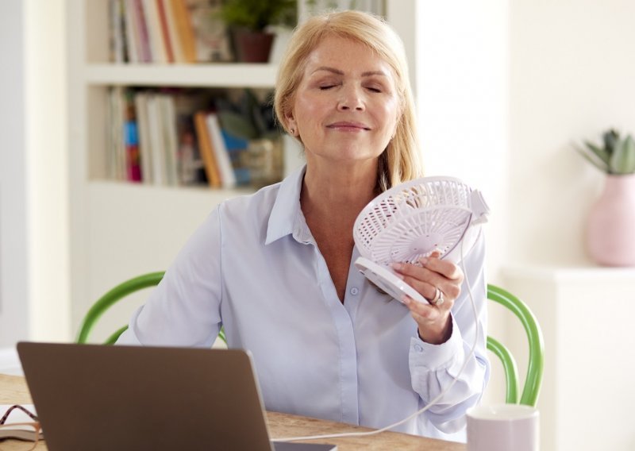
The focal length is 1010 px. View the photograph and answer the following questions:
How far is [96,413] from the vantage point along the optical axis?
121cm

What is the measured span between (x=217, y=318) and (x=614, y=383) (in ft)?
4.76

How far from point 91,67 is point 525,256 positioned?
1617mm

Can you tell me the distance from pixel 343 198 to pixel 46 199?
93.3 inches

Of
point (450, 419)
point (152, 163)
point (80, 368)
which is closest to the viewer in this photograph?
point (80, 368)

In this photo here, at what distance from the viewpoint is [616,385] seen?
2764 millimetres

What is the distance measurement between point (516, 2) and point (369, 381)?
155cm

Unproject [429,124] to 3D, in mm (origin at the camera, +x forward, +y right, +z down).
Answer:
(2551, 283, -257)

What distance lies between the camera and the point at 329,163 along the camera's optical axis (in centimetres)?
169

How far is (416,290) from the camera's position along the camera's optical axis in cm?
142

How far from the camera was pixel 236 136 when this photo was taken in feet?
10.5

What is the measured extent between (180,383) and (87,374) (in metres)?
0.12

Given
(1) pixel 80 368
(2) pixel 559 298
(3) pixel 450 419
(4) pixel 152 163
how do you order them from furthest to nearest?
(4) pixel 152 163 > (2) pixel 559 298 > (3) pixel 450 419 > (1) pixel 80 368

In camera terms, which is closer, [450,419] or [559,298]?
[450,419]

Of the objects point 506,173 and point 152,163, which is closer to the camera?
point 506,173

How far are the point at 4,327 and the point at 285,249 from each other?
232 cm

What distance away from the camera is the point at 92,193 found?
354 centimetres

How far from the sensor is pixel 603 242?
277 cm

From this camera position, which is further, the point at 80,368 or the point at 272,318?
the point at 272,318

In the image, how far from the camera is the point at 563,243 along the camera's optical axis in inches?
114

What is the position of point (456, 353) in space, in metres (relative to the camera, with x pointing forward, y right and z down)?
(1.49, 0.21, 0.19)

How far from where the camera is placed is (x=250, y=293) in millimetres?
1680

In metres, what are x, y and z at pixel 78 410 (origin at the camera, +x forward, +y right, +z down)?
(1.21, -0.29, 0.22)
